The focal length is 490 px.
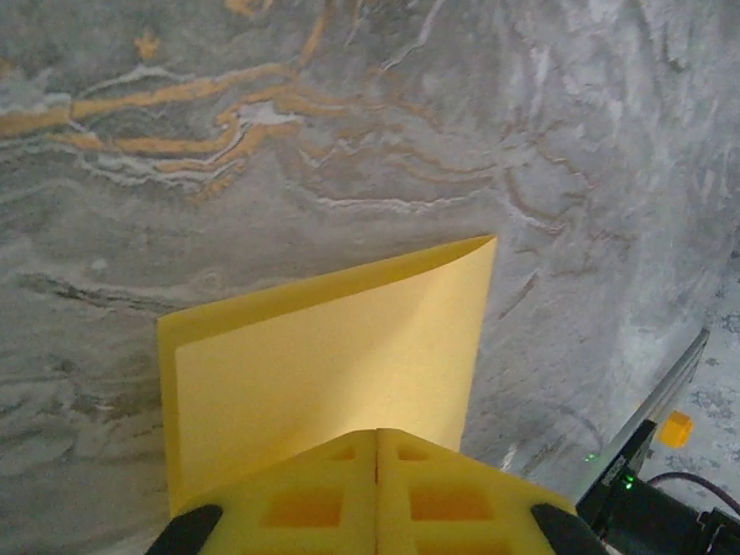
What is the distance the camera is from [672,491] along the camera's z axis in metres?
0.67

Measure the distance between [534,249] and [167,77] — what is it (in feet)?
0.42

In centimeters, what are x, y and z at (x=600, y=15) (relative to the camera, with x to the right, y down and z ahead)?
(6.6, -7.5, 13.8)

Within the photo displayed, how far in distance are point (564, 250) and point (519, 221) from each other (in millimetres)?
43

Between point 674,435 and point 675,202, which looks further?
point 674,435

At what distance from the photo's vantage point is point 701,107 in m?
0.24

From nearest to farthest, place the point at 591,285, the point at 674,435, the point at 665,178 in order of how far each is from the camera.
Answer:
the point at 591,285 → the point at 665,178 → the point at 674,435

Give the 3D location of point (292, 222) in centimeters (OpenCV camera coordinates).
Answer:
(-1.4, -1.0, 8.5)

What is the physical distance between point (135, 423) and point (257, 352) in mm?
22

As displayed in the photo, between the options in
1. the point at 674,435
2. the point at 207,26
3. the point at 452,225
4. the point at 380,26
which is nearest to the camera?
the point at 207,26

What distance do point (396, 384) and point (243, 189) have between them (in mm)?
65

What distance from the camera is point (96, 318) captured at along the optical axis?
2.61 inches

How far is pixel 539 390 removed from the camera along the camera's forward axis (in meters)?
0.21

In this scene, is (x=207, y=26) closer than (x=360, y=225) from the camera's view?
Yes

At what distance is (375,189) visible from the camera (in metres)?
0.10

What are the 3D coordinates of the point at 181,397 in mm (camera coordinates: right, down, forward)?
(-30, 19, 77)

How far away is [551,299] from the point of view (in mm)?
185

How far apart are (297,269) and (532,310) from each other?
0.369ft

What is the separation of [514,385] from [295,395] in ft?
0.39

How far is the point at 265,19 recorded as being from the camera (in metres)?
0.07

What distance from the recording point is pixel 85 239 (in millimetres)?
62

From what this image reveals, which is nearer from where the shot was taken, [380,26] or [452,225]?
[380,26]

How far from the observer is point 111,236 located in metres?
0.06
